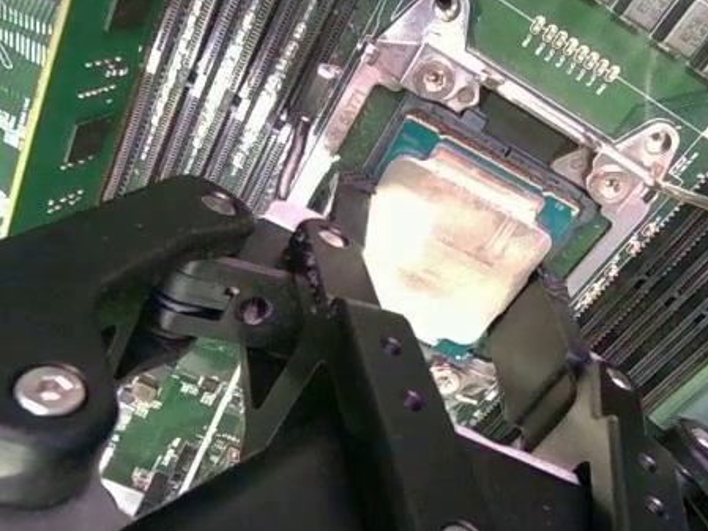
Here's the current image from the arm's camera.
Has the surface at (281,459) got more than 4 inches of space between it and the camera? No
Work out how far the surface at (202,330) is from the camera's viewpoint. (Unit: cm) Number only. 10.2
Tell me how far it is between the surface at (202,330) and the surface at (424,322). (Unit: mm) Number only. 64
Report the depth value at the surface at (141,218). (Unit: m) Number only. 0.093
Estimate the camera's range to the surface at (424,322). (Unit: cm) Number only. 15.1
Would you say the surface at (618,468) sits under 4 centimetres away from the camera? No
